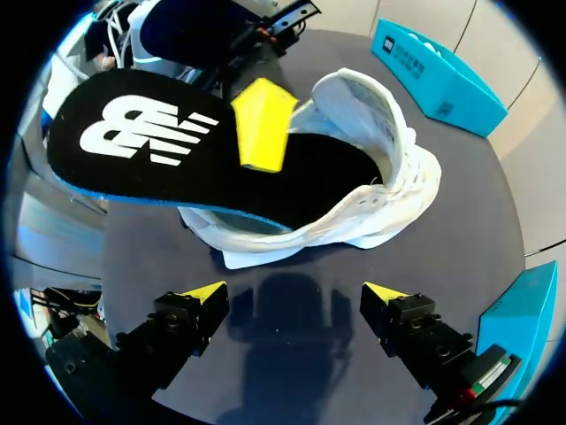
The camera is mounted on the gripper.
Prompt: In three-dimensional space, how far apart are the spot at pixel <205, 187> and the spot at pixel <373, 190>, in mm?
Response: 87

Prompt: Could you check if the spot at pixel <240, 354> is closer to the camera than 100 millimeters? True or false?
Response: False.

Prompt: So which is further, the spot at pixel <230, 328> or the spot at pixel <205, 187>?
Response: spot at pixel <230, 328>

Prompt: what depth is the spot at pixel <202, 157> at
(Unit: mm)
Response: 64

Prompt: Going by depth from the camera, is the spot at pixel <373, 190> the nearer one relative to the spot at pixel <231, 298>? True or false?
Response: True.

